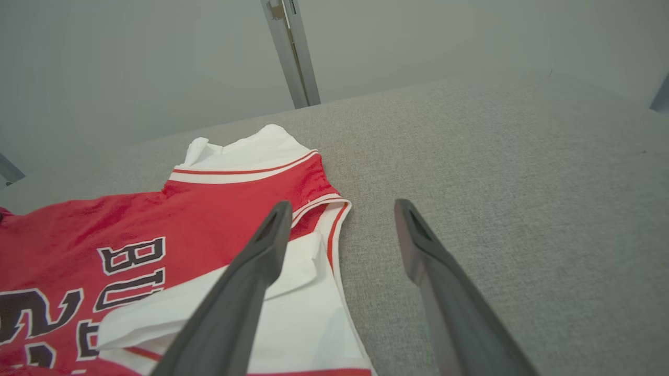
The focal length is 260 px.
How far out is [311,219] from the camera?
0.666 ft

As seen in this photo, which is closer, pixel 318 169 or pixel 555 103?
pixel 318 169

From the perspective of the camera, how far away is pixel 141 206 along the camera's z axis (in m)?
0.257

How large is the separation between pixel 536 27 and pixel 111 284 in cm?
89.0

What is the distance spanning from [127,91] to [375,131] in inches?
28.70

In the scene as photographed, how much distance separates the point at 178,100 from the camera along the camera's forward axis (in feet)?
2.255

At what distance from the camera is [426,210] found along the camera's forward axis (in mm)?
197

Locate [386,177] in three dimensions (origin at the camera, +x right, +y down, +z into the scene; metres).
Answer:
(0.046, -0.008, 0.232)

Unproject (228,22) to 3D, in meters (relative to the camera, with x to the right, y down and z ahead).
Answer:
(-0.246, -0.379, 0.583)

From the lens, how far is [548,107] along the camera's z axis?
0.281m

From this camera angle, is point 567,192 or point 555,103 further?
point 555,103

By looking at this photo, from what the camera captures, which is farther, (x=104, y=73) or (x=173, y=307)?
(x=104, y=73)

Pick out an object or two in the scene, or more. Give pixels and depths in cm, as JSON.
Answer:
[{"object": "metal post", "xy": [290, 53], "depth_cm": 62.9}]

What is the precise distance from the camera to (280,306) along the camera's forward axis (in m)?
0.154

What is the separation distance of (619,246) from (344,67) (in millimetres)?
623

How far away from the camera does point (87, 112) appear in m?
0.693

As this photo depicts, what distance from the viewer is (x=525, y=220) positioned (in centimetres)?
17.7

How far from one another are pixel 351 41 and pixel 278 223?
2.093 feet
